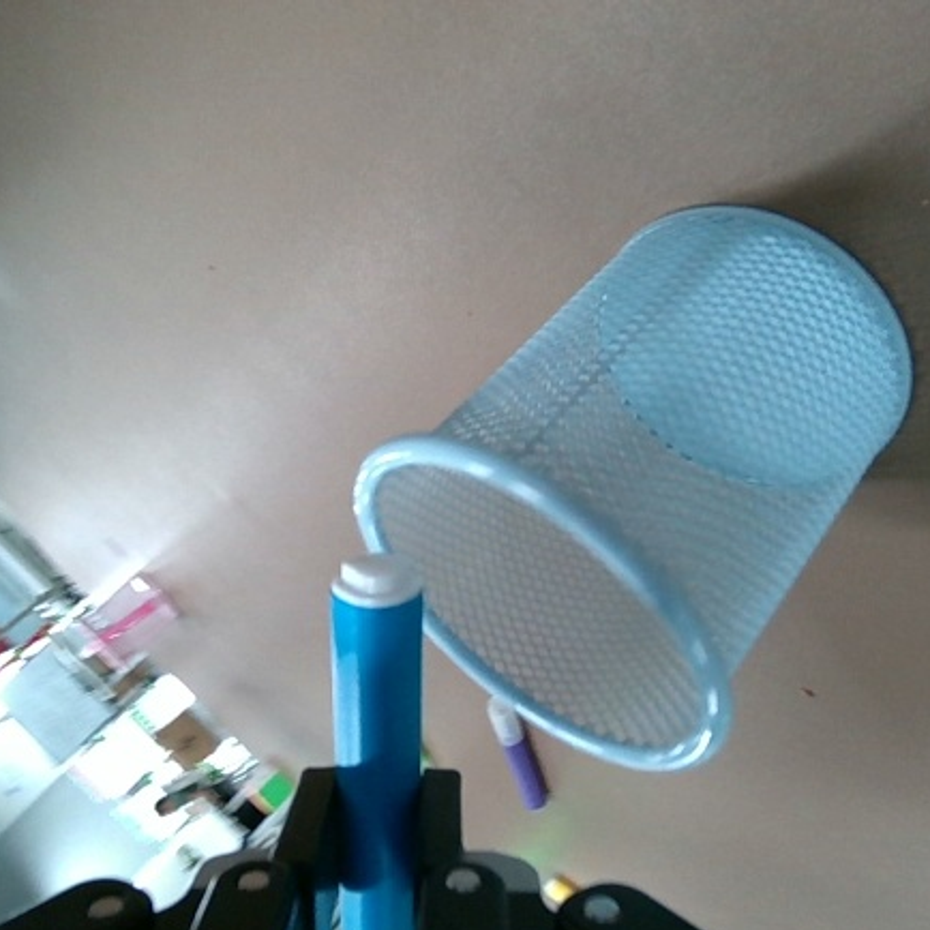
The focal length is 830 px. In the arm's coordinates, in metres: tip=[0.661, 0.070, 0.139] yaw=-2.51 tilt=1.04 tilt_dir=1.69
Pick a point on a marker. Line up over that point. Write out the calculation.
Marker: at (378, 731)
Spot straight below the gripper: (718, 404)
Gap right in the image: about -0.002 m
Gap up in the image: about 0.035 m (as if seen from straight overhead; perspective puts the point's pixel below the landing spot)
Image right, in the arm's axes = (cos(yaw), sin(yaw)) = (cos(-2.51), sin(-2.51)) = (-0.807, -0.590)
Image up, in the arm's axes = (-sin(yaw), cos(yaw)) = (0.590, -0.807)
Move = gap right * image right + gap up * image up = -0.002 * (-0.807, -0.590) + 0.035 * (0.590, -0.807) = (0.022, -0.027) m
Target = tip + move = (0.661, 0.070) + (0.022, -0.027) = (0.683, 0.043) m
Distance to move = sqrt(0.022^2 + (-0.027)^2) = 0.035 m
Lined up already (within 0.02 m)? 0.035 >= 0.02, so no
